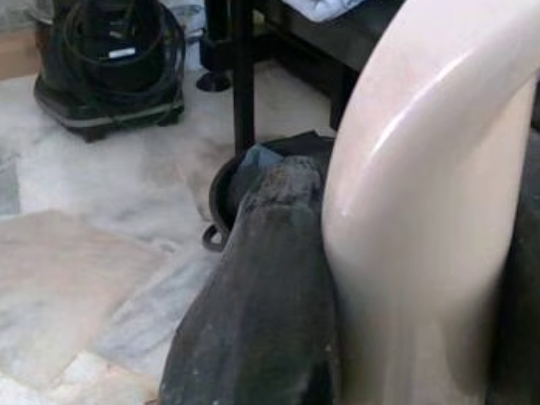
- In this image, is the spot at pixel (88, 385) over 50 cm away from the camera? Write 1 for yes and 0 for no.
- 1
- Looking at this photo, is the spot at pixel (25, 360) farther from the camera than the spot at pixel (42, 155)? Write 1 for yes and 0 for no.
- 0
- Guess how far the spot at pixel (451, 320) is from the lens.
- 6.8 cm
